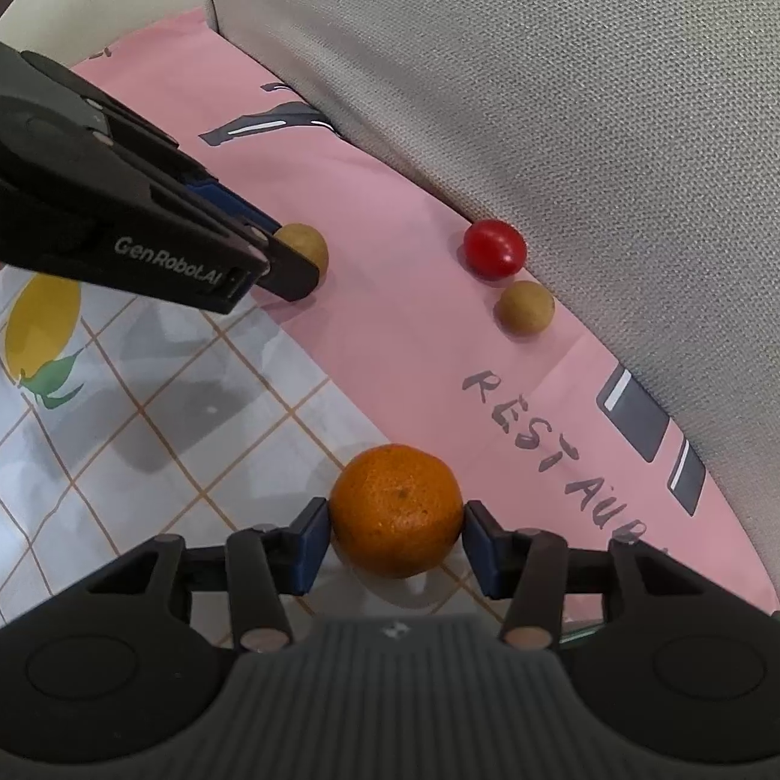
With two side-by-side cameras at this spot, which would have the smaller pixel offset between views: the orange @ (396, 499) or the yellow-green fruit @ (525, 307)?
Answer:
The yellow-green fruit
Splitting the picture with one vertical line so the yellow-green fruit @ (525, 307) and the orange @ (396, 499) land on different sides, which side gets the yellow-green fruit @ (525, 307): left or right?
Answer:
Right
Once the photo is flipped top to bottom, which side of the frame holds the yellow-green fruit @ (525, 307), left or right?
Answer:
Right
